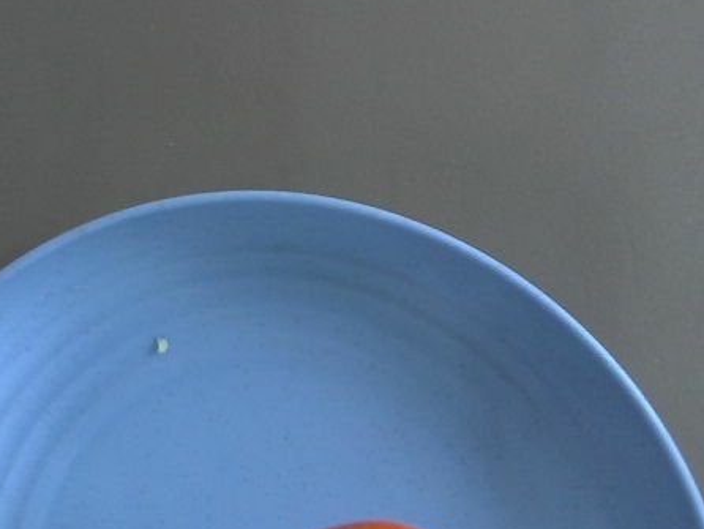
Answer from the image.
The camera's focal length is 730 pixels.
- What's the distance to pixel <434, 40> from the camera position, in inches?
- 9.0 in
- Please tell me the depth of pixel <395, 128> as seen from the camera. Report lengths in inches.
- 9.0 in
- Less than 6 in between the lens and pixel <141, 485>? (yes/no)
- No
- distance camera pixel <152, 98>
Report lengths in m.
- 0.234 m
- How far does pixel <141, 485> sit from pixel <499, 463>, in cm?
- 11.0 cm
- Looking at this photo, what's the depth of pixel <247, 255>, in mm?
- 214 mm
